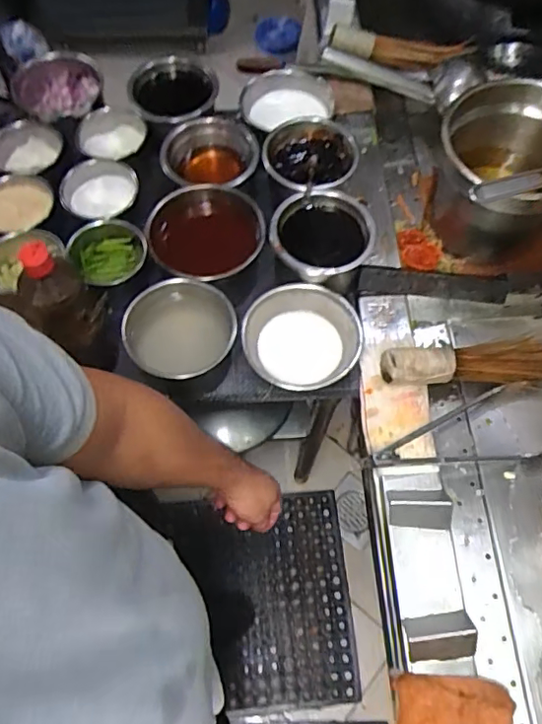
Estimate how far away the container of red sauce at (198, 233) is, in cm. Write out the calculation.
Endpoints: (144, 231), (265, 231)
Actual size ≈ 18.9 cm
Size in the image = 265 - 144 = 121 px
Focal length ≈ 560 px
Depth = focal length * actual size / size in the image = 560 * 18.9 / 121 = 87.5 cm
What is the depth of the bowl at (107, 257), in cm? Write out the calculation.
Endpoints: (67, 250), (147, 250)
Actual size ≈ 12.8 cm
Size in the image = 147 - 67 = 80 px
Depth = focal length * actual size / size in the image = 560 * 12.8 / 80 = 89.6 cm
